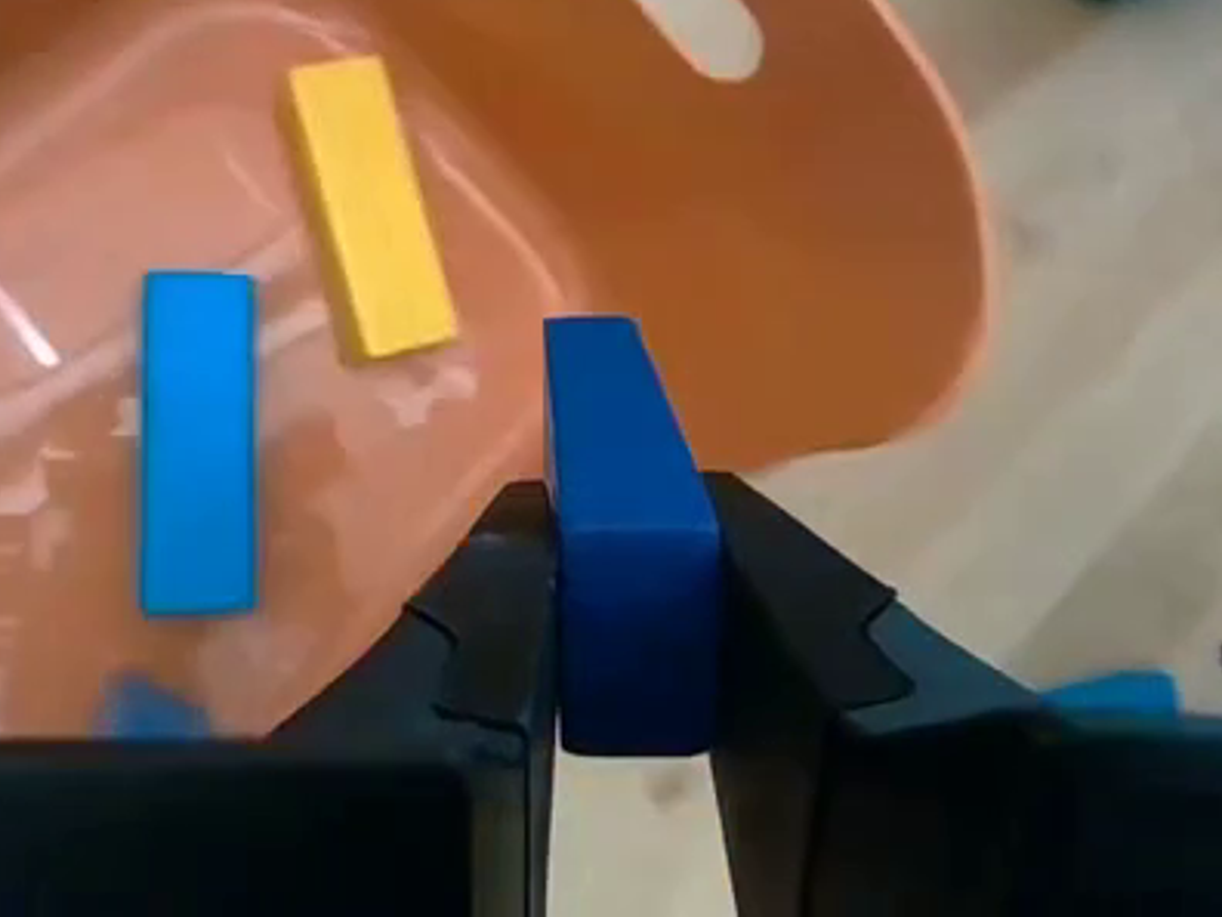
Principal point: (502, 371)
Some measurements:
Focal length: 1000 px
From the gripper camera's point of view, where exactly is the yellow bar? Please answer with x, y, z in inches using the axes x right, y down, z forward. -> (-1.3, -1.5, 9.4)
